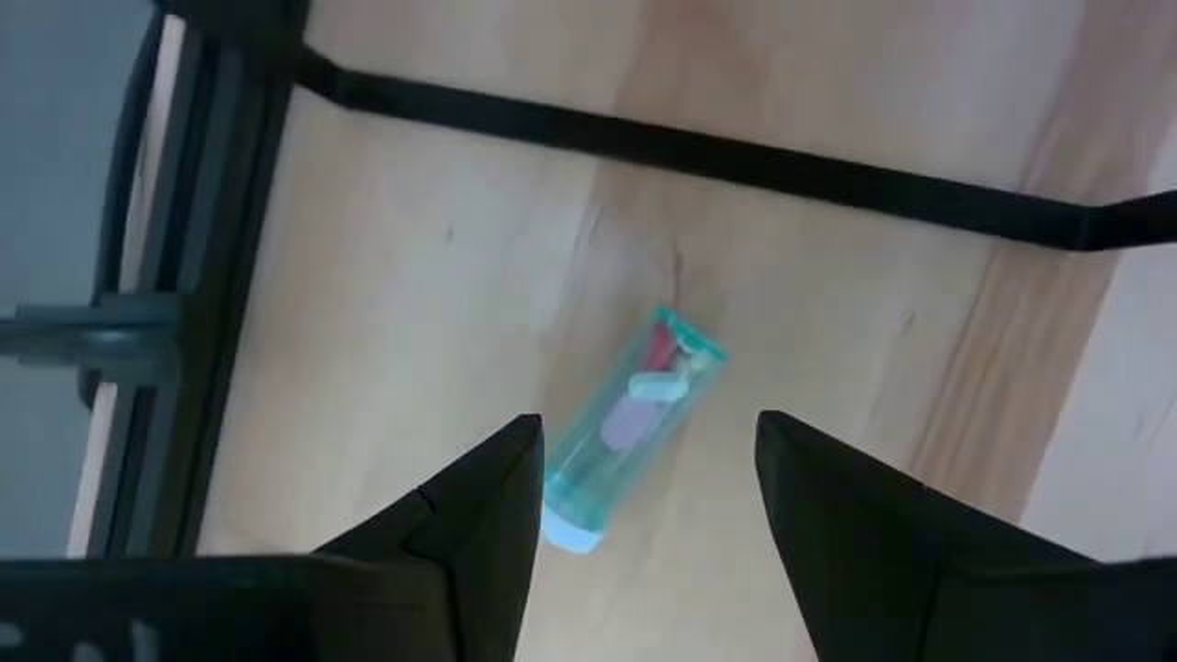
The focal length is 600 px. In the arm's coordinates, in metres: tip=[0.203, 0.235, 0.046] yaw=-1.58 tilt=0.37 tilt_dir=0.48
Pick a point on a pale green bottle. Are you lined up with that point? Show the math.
Pale green bottle: pixel (629, 427)
Spot straight below the gripper: (666, 404)
Gap right in the image ≈ -0.011 m
Gap up in the image ≈ -0.007 m
Image right, in the arm's axes = (cos(yaw), sin(yaw)) = (cos(-1.58), sin(-1.58)) = (-0.009, -1.000)
Image up, in the arm's axes = (-sin(yaw), cos(yaw)) = (1.000, -0.009)
Move = gap right × image right + gap up × image up = -0.011 × (-0.009, -1.000) + (-0.007) × (1.000, -0.009) = (-0.007, 0.011) m
Target = tip + move = (0.203, 0.235) + (-0.007, 0.011) = (0.196, 0.246) m
Length of the move = √((-0.007)² + 0.011²) = 0.013 m
Lined up (within 0.02 m)? 0.013 < 0.02, so yes
